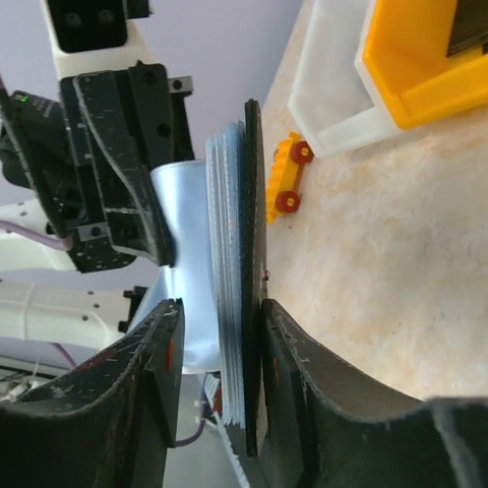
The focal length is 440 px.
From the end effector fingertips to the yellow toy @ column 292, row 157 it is 42.1 centimeters.
